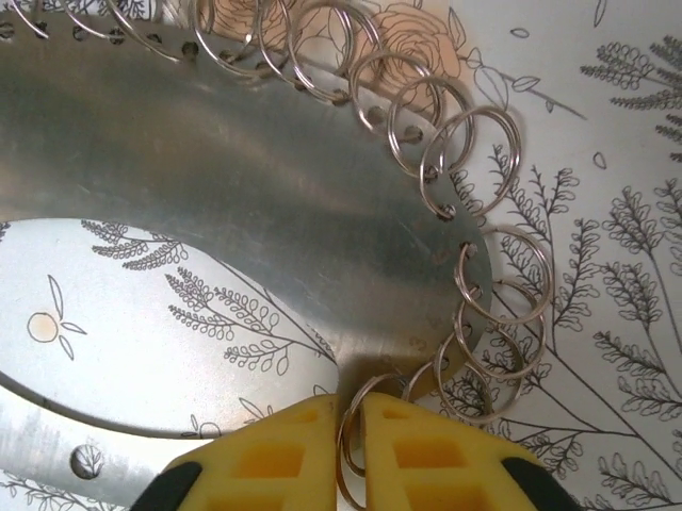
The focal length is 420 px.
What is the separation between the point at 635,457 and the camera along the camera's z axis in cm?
9.7

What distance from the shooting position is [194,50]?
10.3cm

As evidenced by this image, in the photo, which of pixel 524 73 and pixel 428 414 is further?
pixel 524 73

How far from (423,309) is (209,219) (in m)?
0.057

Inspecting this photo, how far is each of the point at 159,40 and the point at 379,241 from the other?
0.245 ft

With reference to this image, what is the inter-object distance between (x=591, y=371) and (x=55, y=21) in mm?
158

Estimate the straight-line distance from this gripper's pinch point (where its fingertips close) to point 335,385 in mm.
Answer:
10

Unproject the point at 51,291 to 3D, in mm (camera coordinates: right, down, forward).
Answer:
(-76, 9, 108)

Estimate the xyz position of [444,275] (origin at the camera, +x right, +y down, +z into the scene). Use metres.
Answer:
(0.024, 0.005, 0.098)

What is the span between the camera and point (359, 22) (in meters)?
0.101

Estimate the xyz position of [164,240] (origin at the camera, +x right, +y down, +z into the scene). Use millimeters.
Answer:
(-45, -4, 105)

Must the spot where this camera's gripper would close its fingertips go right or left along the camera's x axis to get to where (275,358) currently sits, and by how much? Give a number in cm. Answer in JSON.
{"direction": "left", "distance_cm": 1.8}

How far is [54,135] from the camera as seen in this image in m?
0.103

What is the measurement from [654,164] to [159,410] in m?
0.135

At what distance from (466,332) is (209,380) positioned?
65 millimetres

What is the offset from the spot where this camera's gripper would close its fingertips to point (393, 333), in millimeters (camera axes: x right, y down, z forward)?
(11, -17, 7)

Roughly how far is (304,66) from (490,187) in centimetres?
5.4

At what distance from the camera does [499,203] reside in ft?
0.325

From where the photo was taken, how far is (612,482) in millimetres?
97

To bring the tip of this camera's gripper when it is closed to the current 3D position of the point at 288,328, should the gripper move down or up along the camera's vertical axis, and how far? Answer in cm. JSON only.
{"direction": "up", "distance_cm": 1.8}

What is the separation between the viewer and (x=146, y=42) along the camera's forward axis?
10.2 cm

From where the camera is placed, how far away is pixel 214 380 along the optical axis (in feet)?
0.343

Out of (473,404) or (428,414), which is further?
(473,404)

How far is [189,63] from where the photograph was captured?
10.2cm
